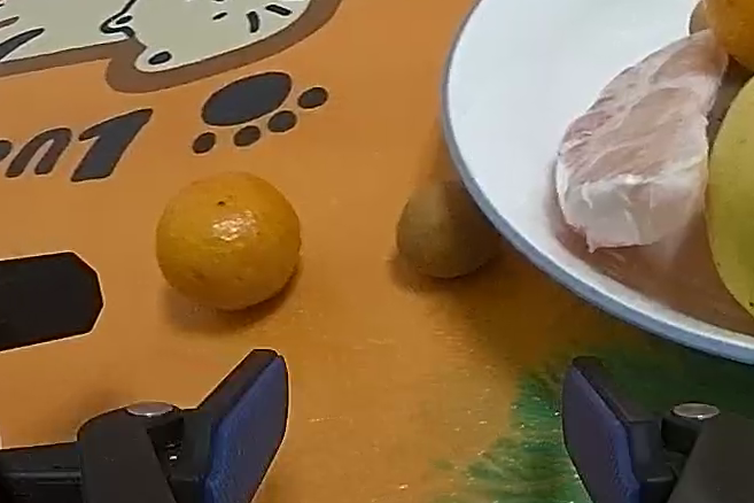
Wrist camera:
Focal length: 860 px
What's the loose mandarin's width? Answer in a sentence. A grasp on the loose mandarin requires a jaw opening of about 4.1cm.
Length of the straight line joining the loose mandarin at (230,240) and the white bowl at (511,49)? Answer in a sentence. Between the loose mandarin and the white bowl, the distance is 9.6cm.
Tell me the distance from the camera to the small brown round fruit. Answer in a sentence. Seen from the camera, the small brown round fruit lies at a depth of 21.7cm.
